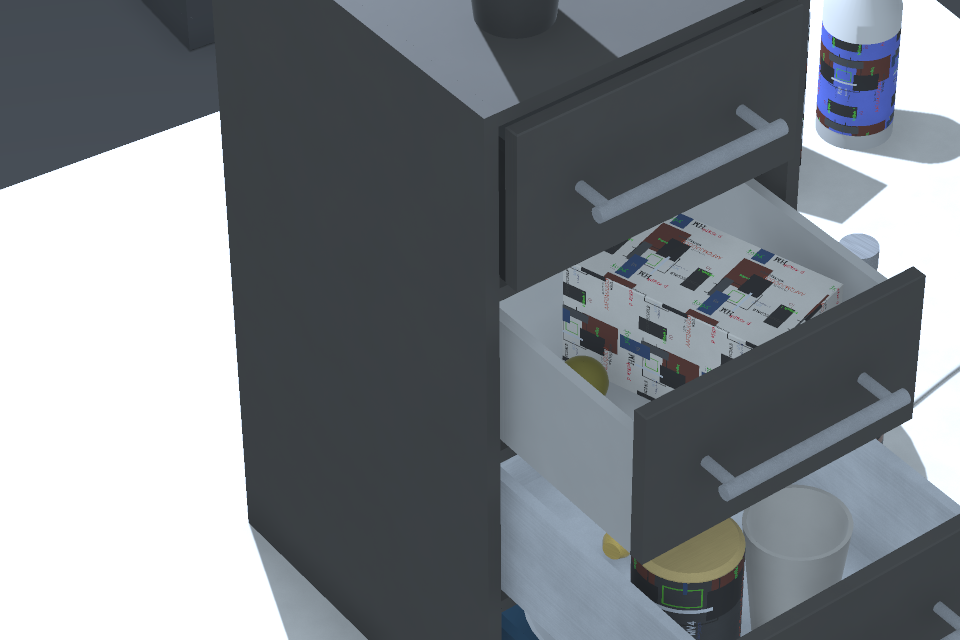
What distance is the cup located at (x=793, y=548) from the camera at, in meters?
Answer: 2.32
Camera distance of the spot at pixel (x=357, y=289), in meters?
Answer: 2.33
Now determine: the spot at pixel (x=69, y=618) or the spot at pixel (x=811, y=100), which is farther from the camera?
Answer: spot at pixel (x=811, y=100)
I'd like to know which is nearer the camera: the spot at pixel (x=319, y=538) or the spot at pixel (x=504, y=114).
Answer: spot at pixel (x=504, y=114)
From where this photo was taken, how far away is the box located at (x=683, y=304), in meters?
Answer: 2.25
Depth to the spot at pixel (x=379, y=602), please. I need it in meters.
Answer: 2.50
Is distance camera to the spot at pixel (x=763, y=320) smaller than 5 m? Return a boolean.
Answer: True
